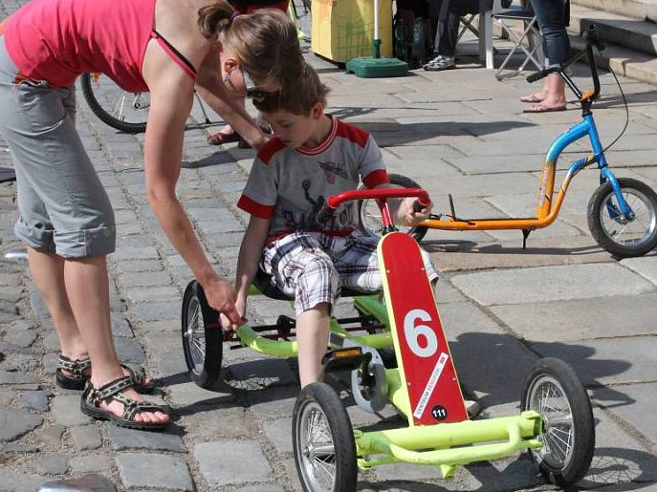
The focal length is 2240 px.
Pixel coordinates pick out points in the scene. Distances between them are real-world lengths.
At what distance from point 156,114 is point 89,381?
158cm

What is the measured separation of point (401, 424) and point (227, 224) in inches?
181

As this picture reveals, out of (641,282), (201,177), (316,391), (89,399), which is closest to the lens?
(316,391)

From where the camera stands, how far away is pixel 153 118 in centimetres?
637

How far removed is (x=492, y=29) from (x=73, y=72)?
16.5m

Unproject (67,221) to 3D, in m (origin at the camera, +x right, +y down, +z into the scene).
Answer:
(-0.83, -0.08, 7.13)

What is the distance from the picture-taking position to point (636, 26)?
22.2 metres

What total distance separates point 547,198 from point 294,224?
3.48 metres

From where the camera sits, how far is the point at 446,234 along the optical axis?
11.6m

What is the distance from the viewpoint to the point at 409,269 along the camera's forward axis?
264 inches

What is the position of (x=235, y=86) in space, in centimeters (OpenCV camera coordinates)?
(-27, -47, 653)

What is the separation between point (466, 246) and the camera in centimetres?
1123

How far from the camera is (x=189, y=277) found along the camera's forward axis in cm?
1030

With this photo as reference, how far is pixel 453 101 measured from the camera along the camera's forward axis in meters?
18.5

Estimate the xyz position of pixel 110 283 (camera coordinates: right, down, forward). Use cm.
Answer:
(-99, 17, 1018)

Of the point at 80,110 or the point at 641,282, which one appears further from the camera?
the point at 80,110

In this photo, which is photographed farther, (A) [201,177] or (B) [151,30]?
(A) [201,177]

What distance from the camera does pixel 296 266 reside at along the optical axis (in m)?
7.18

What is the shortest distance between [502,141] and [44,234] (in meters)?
8.25

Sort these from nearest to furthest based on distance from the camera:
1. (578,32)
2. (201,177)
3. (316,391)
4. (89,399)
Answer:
(316,391)
(89,399)
(201,177)
(578,32)

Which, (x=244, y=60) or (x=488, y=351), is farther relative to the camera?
(x=488, y=351)

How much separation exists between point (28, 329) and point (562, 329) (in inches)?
84.7

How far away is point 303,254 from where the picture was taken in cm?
723
